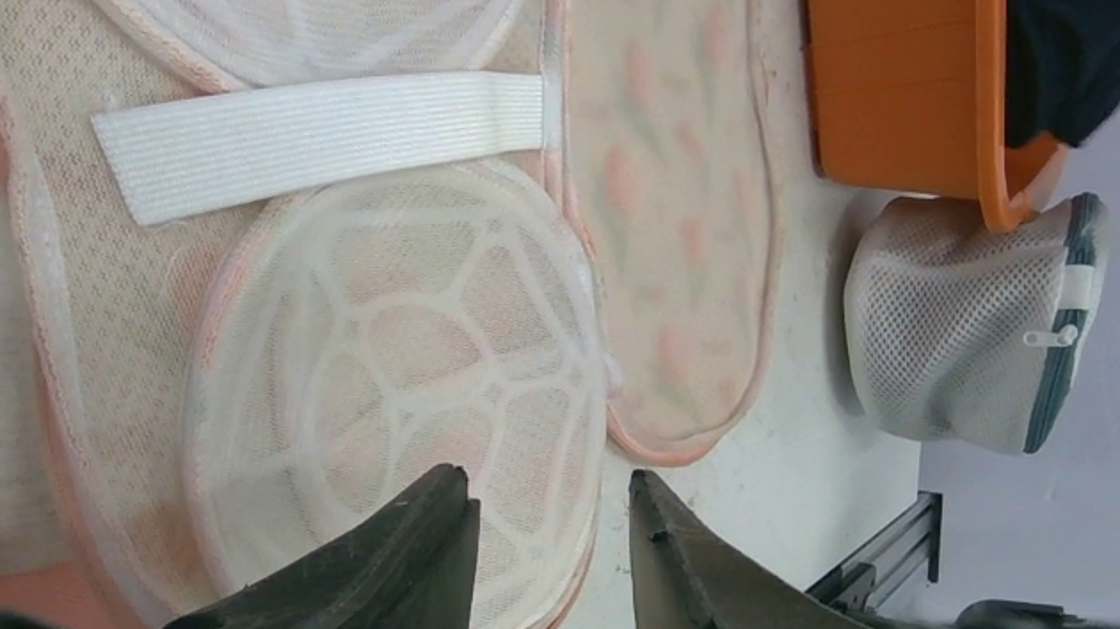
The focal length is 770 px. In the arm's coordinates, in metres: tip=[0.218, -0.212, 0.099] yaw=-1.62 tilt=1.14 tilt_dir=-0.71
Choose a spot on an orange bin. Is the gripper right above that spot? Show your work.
Orange bin: at (905, 13)
Where the gripper would land: (301, 442)
Gap right in the image ≈ 0.300 m
Gap up in the image ≈ 0.189 m
Image right, in the arm's axes = (cos(yaw), sin(yaw)) = (cos(-1.62), sin(-1.62)) = (-0.049, -0.999)
Image up, in the arm's axes = (-sin(yaw), cos(yaw)) = (0.999, -0.049)
Move = gap right × image right + gap up × image up = 0.300 × (-0.049, -0.999) + 0.189 × (0.999, -0.049) = (0.174, -0.309) m
Goal = tip + move = (0.218, -0.212) + (0.174, -0.309) = (0.392, -0.521) m
Distance to move = √(0.174² + (-0.309)²) = 0.355 m
Lined up (within 0.02 m)? 0.355 ≥ 0.02, so no
